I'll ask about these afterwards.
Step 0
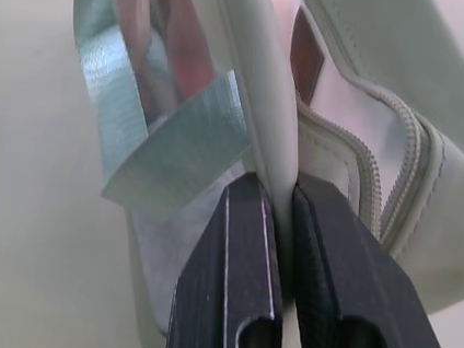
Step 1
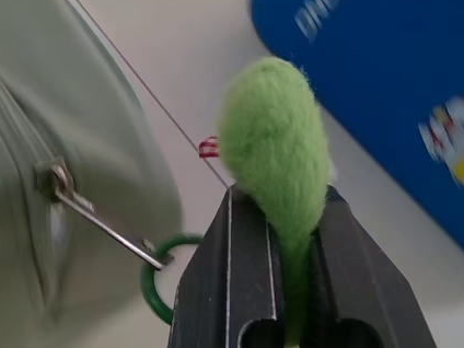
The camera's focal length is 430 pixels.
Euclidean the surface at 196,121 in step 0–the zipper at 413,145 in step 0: 2 inches.
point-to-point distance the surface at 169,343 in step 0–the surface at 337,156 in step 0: 2 inches.
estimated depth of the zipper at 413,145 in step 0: 4 inches.
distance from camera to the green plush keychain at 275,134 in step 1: 3 inches.
